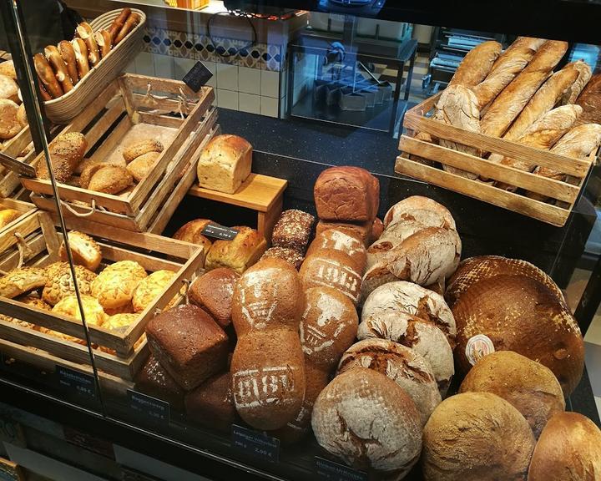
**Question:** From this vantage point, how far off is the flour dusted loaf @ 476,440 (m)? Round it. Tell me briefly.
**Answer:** Roughly 1.5 m.

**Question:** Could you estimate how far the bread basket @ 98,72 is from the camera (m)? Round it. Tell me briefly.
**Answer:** 2.2 m from the camera.

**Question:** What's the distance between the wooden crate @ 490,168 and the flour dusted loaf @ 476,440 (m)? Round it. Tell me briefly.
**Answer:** Around 0.7 m, point to point.

